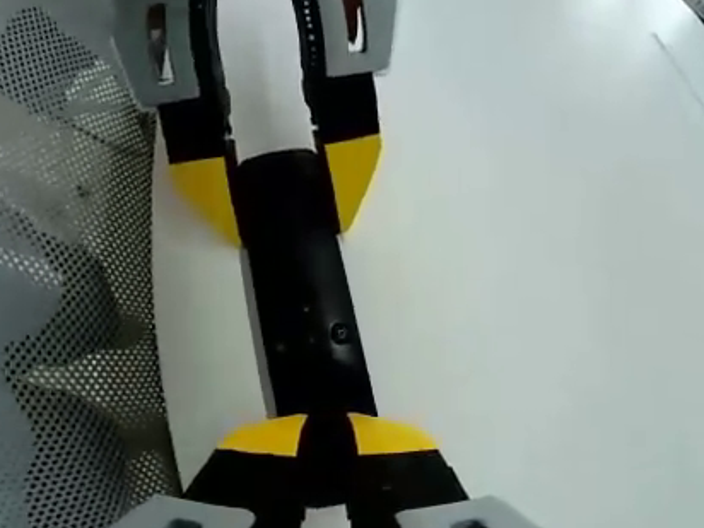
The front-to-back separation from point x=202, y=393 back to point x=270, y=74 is 50 millimeters.
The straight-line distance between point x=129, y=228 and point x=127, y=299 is 37 millimeters.
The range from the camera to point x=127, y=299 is 145 millimeters.
